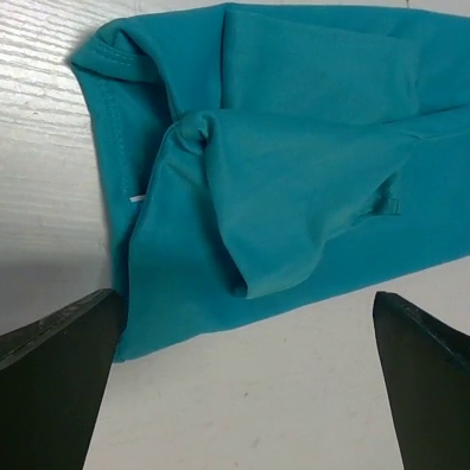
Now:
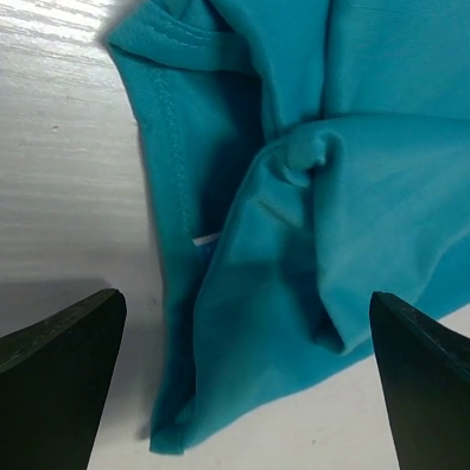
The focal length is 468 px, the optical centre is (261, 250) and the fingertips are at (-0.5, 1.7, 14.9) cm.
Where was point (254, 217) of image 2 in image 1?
[168, 176]
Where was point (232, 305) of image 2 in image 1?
[156, 244]
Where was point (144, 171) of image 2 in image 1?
[94, 147]
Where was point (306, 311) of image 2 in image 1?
[223, 263]
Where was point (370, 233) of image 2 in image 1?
[258, 196]
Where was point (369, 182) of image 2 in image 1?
[247, 153]
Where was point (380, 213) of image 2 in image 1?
[264, 181]
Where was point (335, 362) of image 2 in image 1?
[250, 312]
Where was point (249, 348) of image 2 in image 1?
[173, 282]
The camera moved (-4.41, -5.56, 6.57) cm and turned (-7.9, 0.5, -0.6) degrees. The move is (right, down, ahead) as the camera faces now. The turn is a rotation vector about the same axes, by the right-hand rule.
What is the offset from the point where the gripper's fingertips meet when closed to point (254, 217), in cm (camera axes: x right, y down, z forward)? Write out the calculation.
In image 1: (168, 176)
Lens distortion: small
Without the rotation = (168, 176) rotated by (7.9, -0.5, 0.6) degrees = (162, 107)
Shift in y = 107 - 217 = -110 px
Pixels from centre = 107 - 250 = -143 px
Depth = (focal length * move down - pixels from centre * move ahead) / shift = (468 * (-5.56) - (-143) * 6.57) / (-110) = (-2602.08 - (-939.51)) / (-110) = -1662.57 / (-110) = 15.1 cm
Right of the camera = (x - centre x) * depth / focal length = (254 - 261) * 15.1 / 468 = -0.2 cm
Down from the camera = (y - centre y) * depth / focal length = (217 - 250) * 15.1 / 468 = -1.1 cm
From the fingertips = (right, down, depth) - fingertips = (-0.2, -1.1, 15.1) - (-0.5, 1.7, 14.9) = (0.3, -2.8, 0.2) cm
Between the fingers? no
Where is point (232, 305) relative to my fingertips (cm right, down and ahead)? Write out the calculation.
In image 1: (156, 244)
Lens distortion: small
Without the rotation = (156, 244) rotated by (7.9, -0.5, 0.6) degrees = (151, 178)
Shift in y = 178 - 305 = -127 px
Pixels from centre = 178 - 250 = -72 px
Depth = (focal length * move down - pixels from centre * move ahead) / shift = (468 * (-5.56) - (-72) * 6.57) / (-127) = (-2602.08 - (-473.04)) / (-127) = -2129.04 / (-127) = 16.8 cm
Right of the camera = (x - centre x) * depth / focal length = (232 - 261) * 16.8 / 468 = -1.0 cm
Down from the camera = (y - centre y) * depth / focal length = (305 - 250) * 16.8 / 468 = 2.0 cm
From the fingertips = (right, down, depth) - fingertips = (-1.0, 2.0, 16.8) - (-0.5, 1.7, 14.9) = (-0.5, 0.3, 1.9) cm
Between the fingers? maybe
